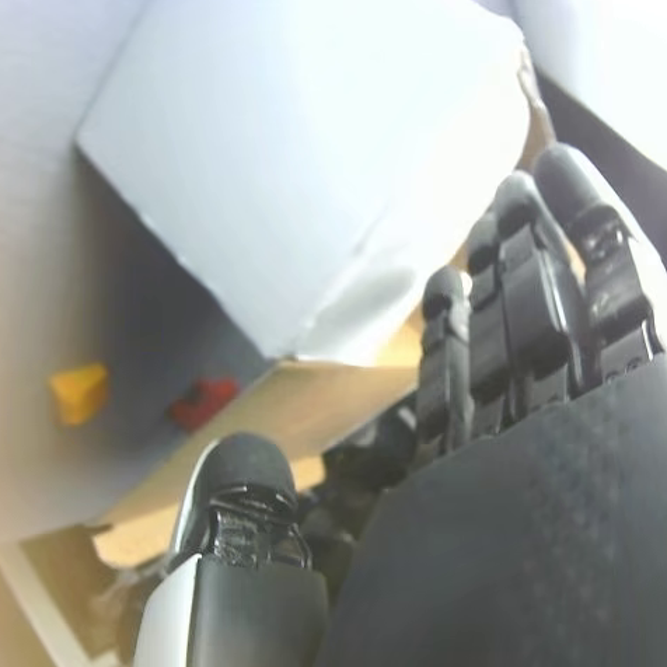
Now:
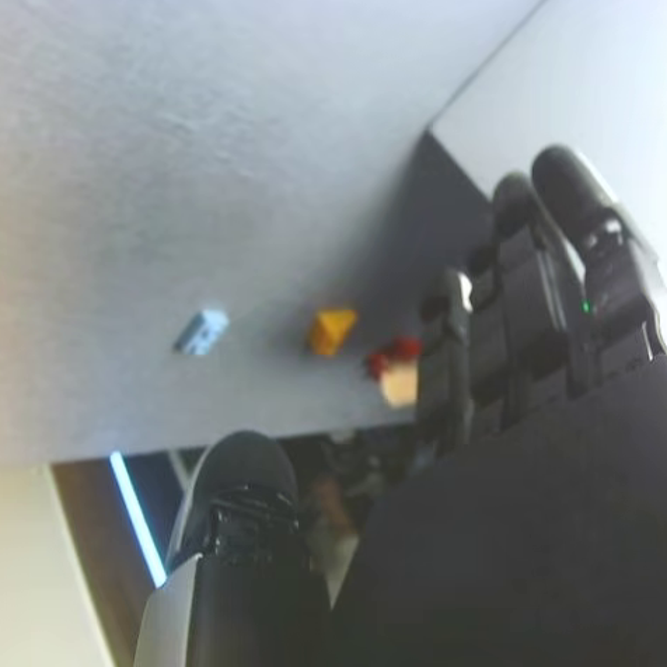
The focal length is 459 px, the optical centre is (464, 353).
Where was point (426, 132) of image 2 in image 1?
[74, 145]
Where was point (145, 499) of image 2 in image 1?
out of view
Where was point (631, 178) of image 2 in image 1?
[266, 162]
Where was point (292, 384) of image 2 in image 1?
[64, 461]
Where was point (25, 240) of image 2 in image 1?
out of view
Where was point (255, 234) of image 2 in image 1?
out of view
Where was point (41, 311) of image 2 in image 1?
out of view
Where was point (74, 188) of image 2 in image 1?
out of view
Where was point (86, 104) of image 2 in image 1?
out of view
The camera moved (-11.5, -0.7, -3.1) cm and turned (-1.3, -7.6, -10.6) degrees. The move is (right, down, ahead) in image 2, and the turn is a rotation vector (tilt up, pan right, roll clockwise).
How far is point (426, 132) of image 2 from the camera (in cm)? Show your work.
In image 1: (74, 145)
Lens distortion: small
With the camera's turn undone = (74, 145) rotated by (1.3, 7.6, 10.6) degrees = (205, 94)
Parallax in x = 205 - 426 = -221 px
Pixels from centre = 205 - 464 = -259 px
Depth = (focal length * move right - pixels from centre * move ahead) / parallax = (459 * (-11.5) - (-259) * (-3.1)) / (-221) = (-5278.5 - 802.9) / (-221) = -6081.4 / (-221) = 27.5 cm
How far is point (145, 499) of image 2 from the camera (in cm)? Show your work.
In image 1: out of view, so can't triangulate
Estimated depth ≈ 57.7 cm
